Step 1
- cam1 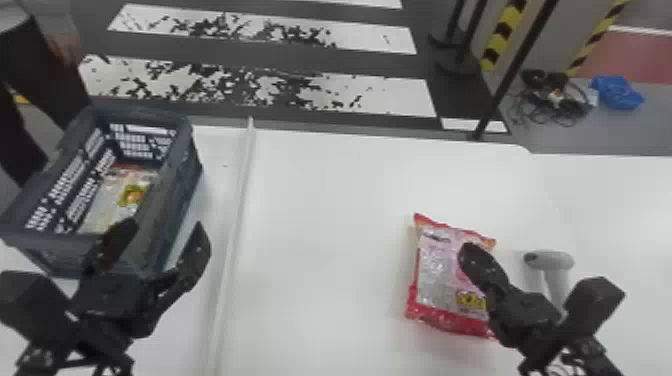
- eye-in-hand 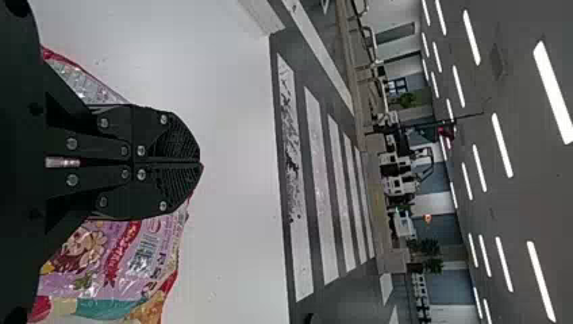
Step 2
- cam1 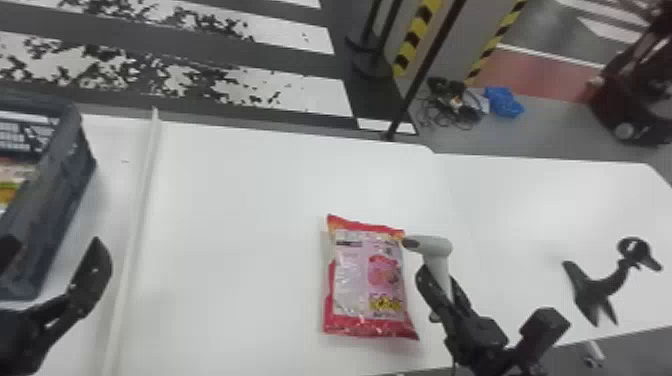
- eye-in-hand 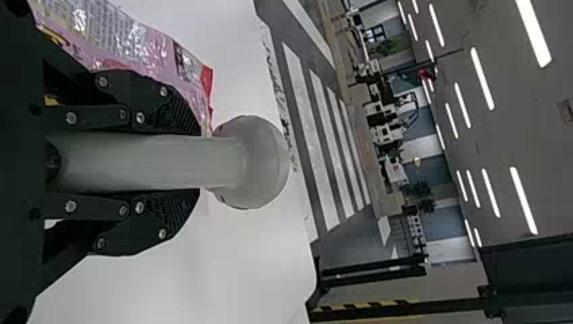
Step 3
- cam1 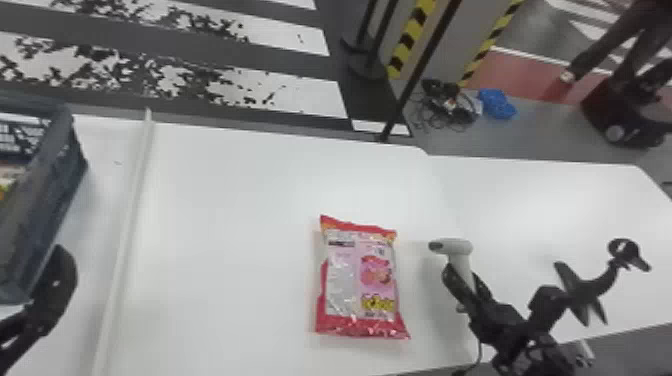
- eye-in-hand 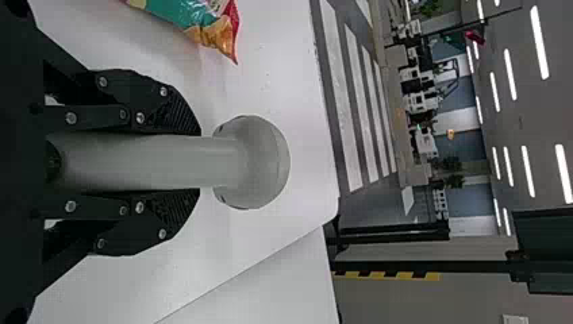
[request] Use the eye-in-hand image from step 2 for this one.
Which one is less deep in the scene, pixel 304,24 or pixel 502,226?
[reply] pixel 304,24
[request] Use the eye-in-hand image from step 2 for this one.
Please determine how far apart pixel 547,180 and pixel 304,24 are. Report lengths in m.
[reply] 4.33 m
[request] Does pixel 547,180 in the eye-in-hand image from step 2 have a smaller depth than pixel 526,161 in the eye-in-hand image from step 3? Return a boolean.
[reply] true
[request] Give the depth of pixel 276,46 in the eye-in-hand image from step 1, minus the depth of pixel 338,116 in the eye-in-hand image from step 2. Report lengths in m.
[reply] -2.59 m
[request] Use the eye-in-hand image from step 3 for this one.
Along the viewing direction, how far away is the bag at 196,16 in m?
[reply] 0.25 m
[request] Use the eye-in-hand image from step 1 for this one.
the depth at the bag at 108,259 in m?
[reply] 0.21 m
